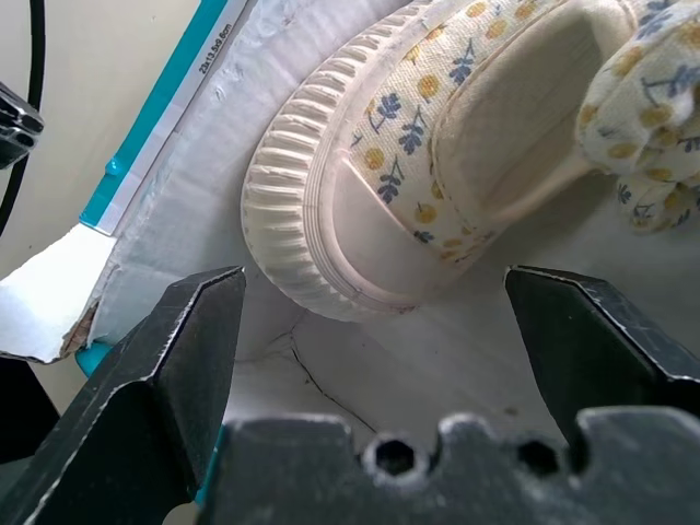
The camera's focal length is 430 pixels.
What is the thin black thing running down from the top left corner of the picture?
Part of a black cable or cord.
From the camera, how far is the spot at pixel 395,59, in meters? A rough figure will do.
Roughly 0.11 metres
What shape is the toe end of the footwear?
It is broad and rounded.
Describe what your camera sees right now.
A small pale shoe with a blue and yellow plant print and a ribbed rubber toe rests on a whitish, crinkled surface. To the left is a white and teal edge with small printed text, and part of a black cable. Your dark gripper jaws reach in from the bottom left and right.
